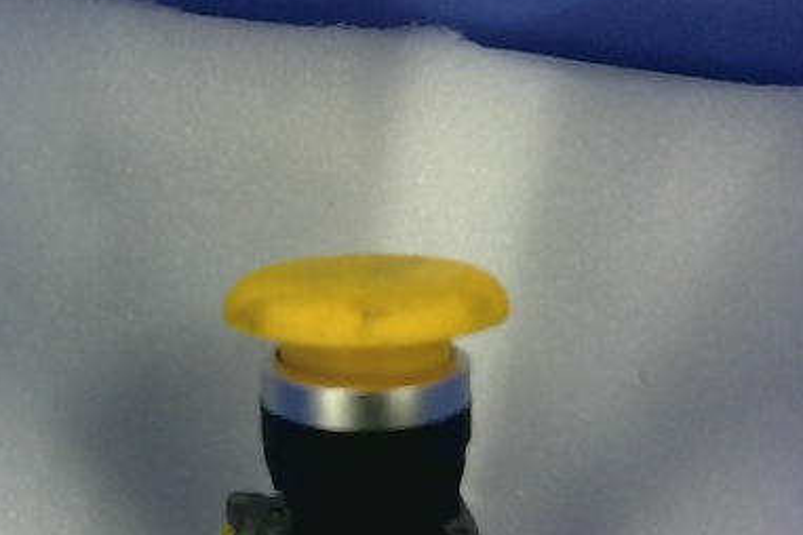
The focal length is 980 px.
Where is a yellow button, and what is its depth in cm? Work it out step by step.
Location: (355, 321)
Endpoints: (228, 321), (500, 321)
Apparent span = 500 - 228 = 272 px
True span: about 3.9 cm
Depth = focal length * true span / apparent span = 980 * 3.9 / 272 = 14.1 cm
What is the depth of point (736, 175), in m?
0.172
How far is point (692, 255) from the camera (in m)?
0.174
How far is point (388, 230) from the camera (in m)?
0.171
